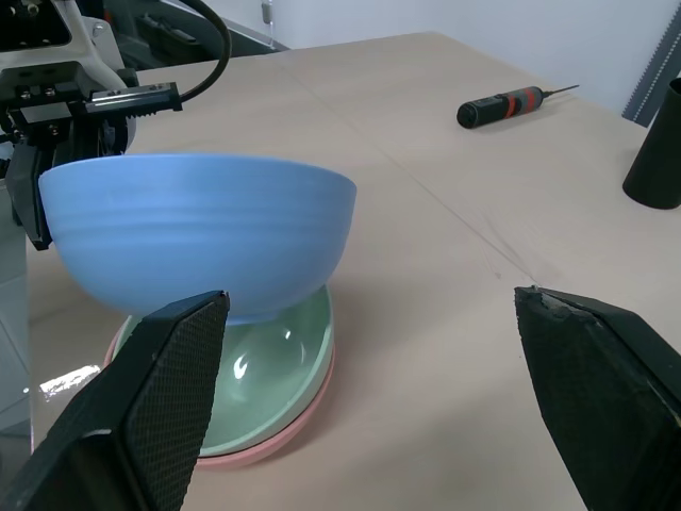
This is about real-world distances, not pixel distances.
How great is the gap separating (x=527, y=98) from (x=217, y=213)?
602 millimetres

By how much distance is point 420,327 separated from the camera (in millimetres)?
339

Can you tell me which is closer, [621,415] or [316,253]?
[621,415]

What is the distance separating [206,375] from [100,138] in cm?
18.5

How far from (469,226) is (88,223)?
0.367 metres

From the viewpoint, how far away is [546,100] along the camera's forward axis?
0.676 metres

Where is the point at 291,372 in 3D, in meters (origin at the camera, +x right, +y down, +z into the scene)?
(-0.030, 0.079, 0.285)

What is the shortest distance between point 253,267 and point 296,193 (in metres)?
0.034

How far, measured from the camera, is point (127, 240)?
0.153 m

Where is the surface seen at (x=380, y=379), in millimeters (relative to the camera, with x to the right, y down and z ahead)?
(33, 90, 304)

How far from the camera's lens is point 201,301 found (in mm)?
88

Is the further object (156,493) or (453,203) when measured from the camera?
(453,203)

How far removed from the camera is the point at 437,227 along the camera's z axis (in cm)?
43.4

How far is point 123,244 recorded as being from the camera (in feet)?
0.507

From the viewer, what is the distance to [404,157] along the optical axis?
529 mm

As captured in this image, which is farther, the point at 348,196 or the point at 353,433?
the point at 353,433

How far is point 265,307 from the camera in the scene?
0.604ft

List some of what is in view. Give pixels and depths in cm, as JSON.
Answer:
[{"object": "pink bowl", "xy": [278, 435], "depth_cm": 21.5}]
